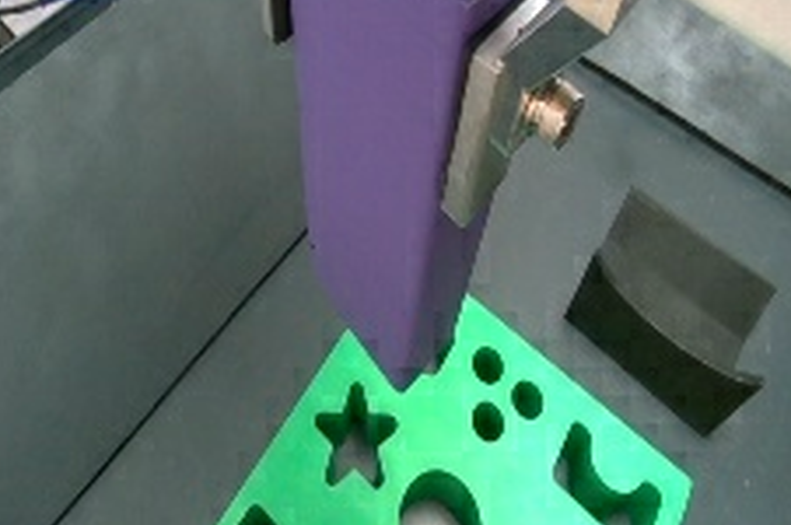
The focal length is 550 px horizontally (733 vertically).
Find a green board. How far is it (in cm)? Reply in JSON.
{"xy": [568, 523], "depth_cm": 34.3}
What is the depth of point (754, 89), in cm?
52.0
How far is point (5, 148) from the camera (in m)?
0.373
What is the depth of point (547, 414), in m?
0.375
